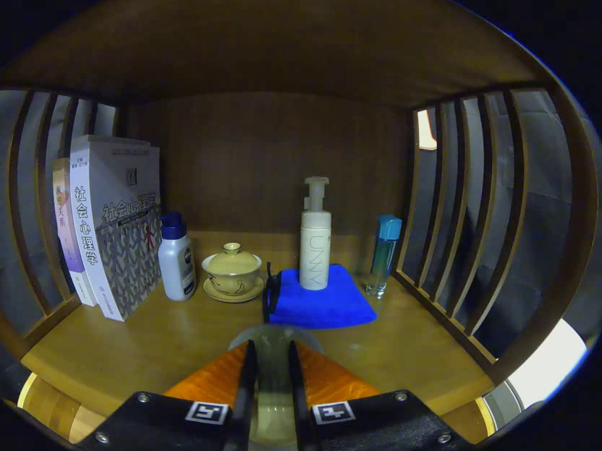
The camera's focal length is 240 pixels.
what depth is the spot at pixel (180, 388) at
[a] 13 centimeters
[b] 3 centimeters
[c] 6 centimeters
[d] 27 centimeters
c
What is the range offset of the spot at pixel (281, 203) behind the white pump bottle at (315, 243)?
[a] 25 centimeters
[b] 7 centimeters
[c] 47 centimeters
[d] 13 centimeters
b
please estimate depth for the saucer at (239, 298)
[a] 29 centimeters
[b] 14 centimeters
a
